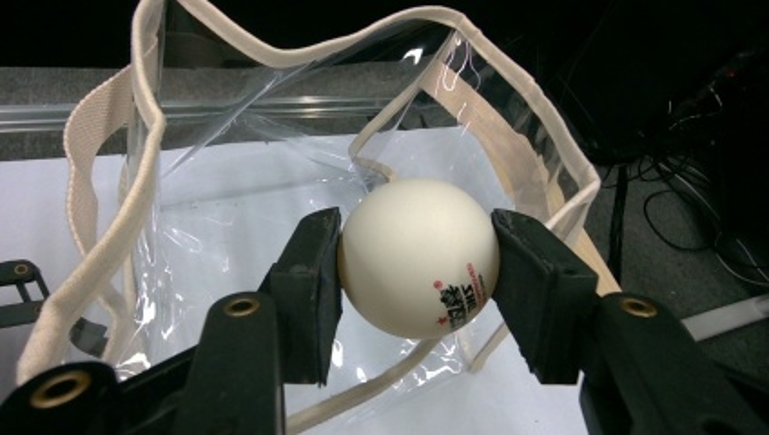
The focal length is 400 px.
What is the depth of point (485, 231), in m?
0.089
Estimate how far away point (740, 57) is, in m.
1.284
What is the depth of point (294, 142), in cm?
39.9
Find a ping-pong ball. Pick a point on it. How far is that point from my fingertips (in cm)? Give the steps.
Where the fingertips would meet: at (415, 239), depth ~ 11.2 cm
Ping-pong ball: at (418, 252), depth ~ 8.1 cm
Forward = object depth - fingertip depth = 8.1 - 11.2 = -3.1 cm
Right of the fingertips ~ -0.2 cm
Down from the fingertips ~ 0.1 cm
Total distance = sqrt(forward**2 + right**2 + down**2) = sqrt((-3.1)**2 + (-0.2)**2 + 0.1**2) = 3.1 cm
